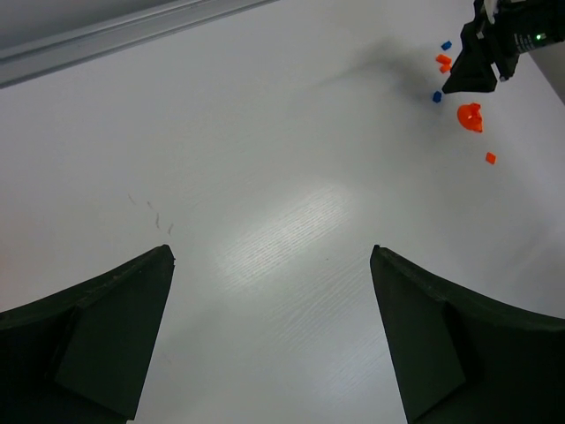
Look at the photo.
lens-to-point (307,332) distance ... 41.4 cm
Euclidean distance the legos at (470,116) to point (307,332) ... 44.7 cm
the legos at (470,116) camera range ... 57.5 cm
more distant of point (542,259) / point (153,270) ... point (542,259)
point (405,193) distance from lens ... 50.3 cm
